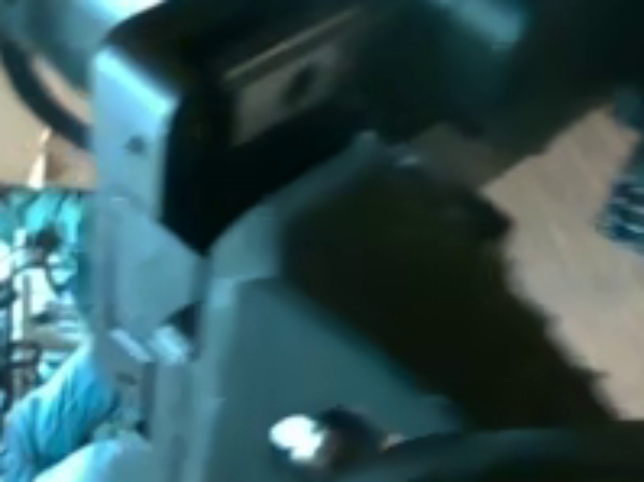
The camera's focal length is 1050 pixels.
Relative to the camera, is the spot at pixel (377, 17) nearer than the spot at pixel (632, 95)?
yes
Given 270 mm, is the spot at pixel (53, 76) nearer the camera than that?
yes
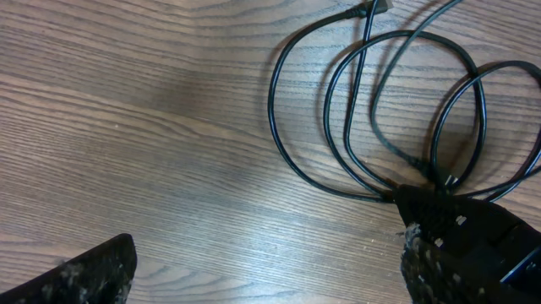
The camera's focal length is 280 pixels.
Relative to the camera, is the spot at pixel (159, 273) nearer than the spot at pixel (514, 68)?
no
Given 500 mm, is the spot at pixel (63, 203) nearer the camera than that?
yes
